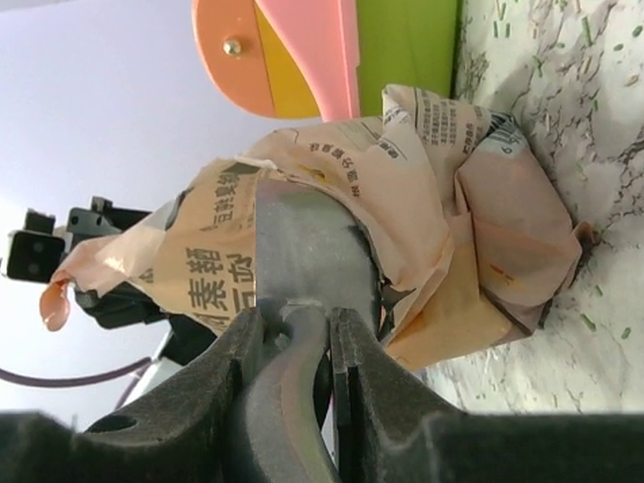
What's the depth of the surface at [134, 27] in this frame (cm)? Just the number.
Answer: 93
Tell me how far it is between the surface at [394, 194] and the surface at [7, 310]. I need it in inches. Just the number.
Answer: 40
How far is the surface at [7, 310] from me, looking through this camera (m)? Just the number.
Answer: 0.99
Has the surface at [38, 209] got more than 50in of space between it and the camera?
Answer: No
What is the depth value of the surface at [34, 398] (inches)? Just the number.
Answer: 39
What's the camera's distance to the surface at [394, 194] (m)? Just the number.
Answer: 0.21
